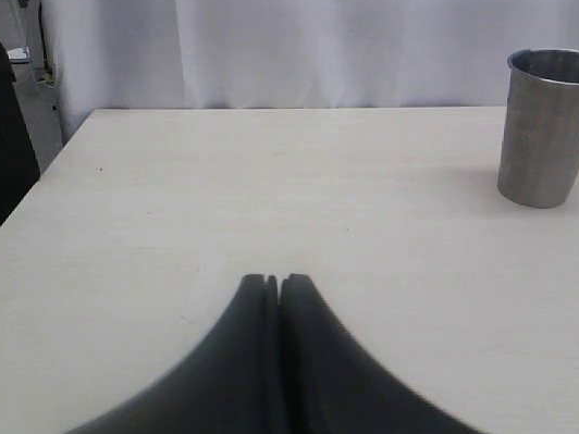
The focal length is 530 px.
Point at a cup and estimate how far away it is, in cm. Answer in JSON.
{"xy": [561, 88], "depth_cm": 41.2}
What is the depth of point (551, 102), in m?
0.422
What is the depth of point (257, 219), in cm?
47.5
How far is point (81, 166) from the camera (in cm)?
55.9
